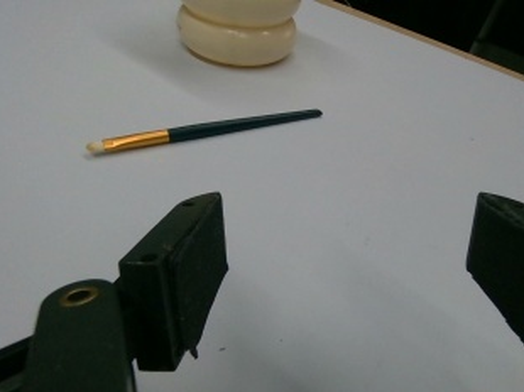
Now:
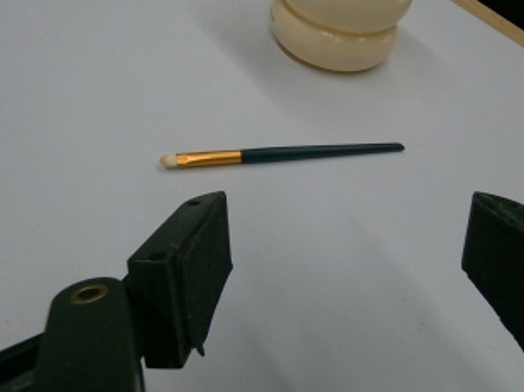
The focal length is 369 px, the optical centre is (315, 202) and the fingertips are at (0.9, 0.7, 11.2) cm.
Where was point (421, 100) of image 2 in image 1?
[331, 80]
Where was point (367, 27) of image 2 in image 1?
[268, 20]
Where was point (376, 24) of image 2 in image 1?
[275, 17]
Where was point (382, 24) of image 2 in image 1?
[281, 16]
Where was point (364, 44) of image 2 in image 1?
[269, 37]
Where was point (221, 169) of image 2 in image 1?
[149, 150]
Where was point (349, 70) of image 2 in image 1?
[259, 63]
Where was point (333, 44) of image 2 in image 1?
[240, 40]
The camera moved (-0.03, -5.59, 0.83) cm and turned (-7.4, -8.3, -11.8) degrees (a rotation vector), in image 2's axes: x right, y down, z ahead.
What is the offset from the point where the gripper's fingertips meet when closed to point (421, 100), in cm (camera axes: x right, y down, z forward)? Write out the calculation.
Same point in image 1: (331, 80)
Lens distortion: small
Without the rotation = (331, 80) rotated by (7.4, 8.3, 11.8) degrees = (419, 33)
Disparity in y = 33 - 100 = -67 px
Pixels from centre = 33 - 202 = -169 px
Depth = (focal length * move down - pixels from centre * move ahead) / disparity = (369 * (-5.59) - (-169) * 0.83) / (-67) = (-2062.71 - (-140.27)) / (-67) = -1922.44 / (-67) = 28.7 cm
Right of the camera = (x - centre x) * depth / focal length = (421 - 315) * 28.7 / 369 = 8.2 cm
Down from the camera = (y - centre y) * depth / focal length = (100 - 202) * 28.7 / 369 = -7.9 cm
Offset = (right, down, depth) - fingertips = (8.2, -7.9, 28.7) - (0.9, 0.7, 11.2) = (7.3, -8.6, 17.5) cm
Between the fingers? no
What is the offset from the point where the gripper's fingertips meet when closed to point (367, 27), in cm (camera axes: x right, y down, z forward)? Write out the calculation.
Same point in image 1: (268, 20)
Lens distortion: small
Without the rotation = (268, 20) rotated by (7.4, 8.3, 11.8) degrees = (366, -44)
Disparity in y = -44 - 27 = -71 px
Pixels from centre = -44 - 202 = -246 px
Depth = (focal length * move down - pixels from centre * move ahead) / disparity = (369 * (-5.59) - (-246) * 0.83) / (-71) = (-2062.71 - (-204.18)) / (-71) = -1858.53 / (-71) = 26.2 cm
Right of the camera = (x - centre x) * depth / focal length = (367 - 315) * 26.2 / 369 = 3.7 cm
Down from the camera = (y - centre y) * depth / focal length = (27 - 202) * 26.2 / 369 = -12.4 cm
Offset = (right, down, depth) - fingertips = (3.7, -12.4, 26.2) - (0.9, 0.7, 11.2) = (2.8, -13.1, 15.0) cm
Between the fingers? no
